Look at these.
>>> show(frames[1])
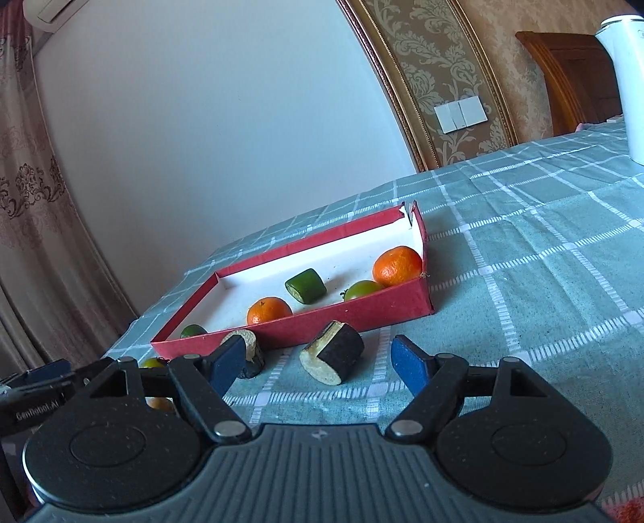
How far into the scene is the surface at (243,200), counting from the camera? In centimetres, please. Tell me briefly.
The surface at (243,200) sits about 97.2 cm away.
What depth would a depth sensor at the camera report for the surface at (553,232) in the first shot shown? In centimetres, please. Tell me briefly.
It's 22.5 cm away.
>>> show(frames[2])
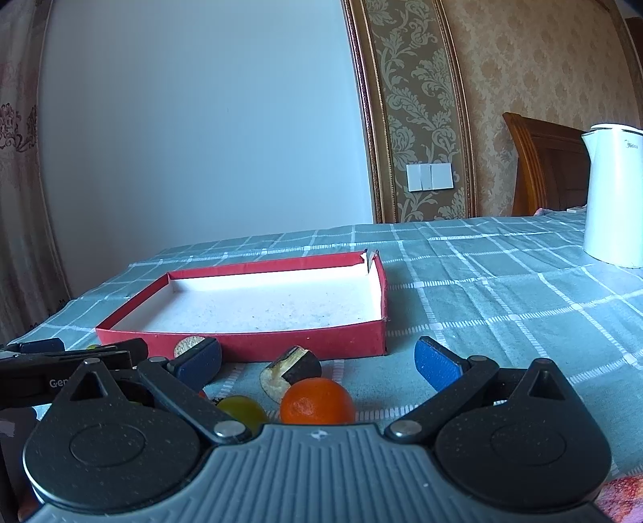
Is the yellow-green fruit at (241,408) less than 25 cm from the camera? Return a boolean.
true
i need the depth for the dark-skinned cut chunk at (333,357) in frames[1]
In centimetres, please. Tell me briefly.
Around 18.7 cm.
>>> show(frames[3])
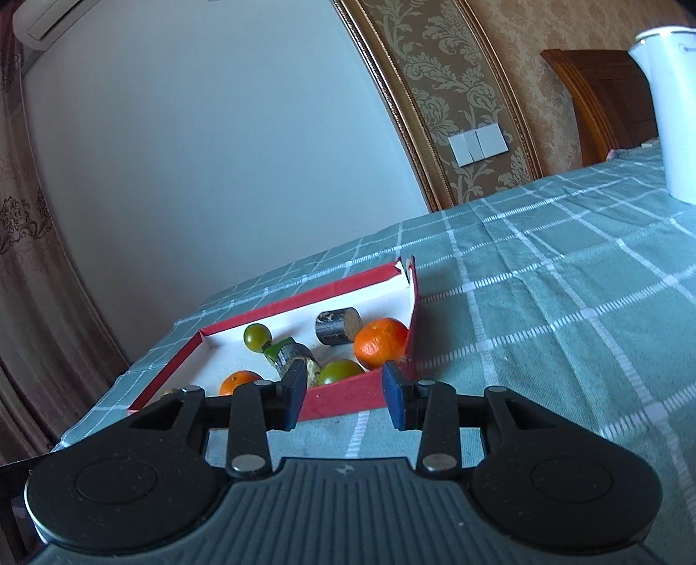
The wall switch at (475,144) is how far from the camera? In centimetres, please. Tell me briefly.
The depth is 80.4 cm.
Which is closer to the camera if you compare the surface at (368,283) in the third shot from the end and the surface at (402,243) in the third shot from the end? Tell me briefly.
The surface at (368,283) in the third shot from the end is nearer.
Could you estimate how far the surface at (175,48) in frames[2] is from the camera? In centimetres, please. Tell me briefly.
Depth: 75.9 cm.
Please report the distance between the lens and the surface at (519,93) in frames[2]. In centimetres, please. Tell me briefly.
It's about 92.9 cm away.
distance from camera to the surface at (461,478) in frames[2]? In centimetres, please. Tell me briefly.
Roughly 3.9 cm from the viewpoint.
